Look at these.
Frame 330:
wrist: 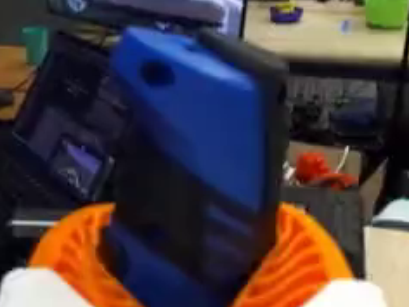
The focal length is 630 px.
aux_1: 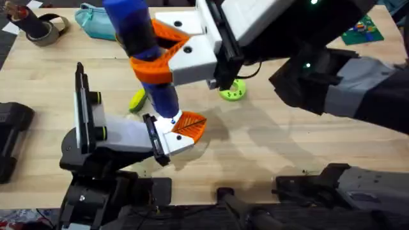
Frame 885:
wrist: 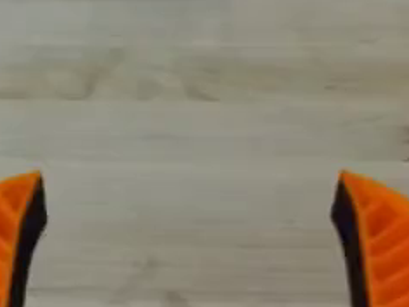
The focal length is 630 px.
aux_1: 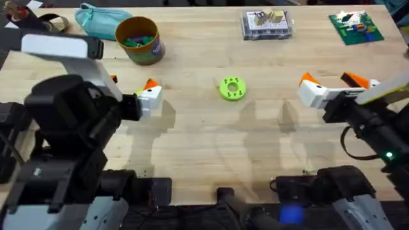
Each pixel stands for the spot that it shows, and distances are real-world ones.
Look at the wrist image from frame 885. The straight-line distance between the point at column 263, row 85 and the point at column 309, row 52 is 0.03 m.
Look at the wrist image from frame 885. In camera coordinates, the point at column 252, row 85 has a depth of 0.34 m.
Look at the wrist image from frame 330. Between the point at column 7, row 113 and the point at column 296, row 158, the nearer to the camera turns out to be the point at column 296, row 158.
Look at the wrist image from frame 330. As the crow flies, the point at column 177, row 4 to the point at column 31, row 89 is 0.55 m.
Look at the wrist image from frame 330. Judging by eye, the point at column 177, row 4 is 1.48 m from the camera.
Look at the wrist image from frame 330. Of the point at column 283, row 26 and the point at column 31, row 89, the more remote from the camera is the point at column 283, row 26.
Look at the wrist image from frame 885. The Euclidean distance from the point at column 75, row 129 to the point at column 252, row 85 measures 0.10 m.
